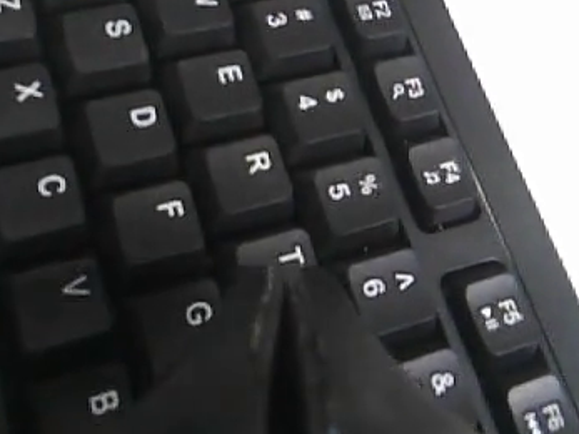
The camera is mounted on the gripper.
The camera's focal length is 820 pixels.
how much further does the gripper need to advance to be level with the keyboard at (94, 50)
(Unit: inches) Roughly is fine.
2 in more.
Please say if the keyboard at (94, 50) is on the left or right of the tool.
Easy: left.
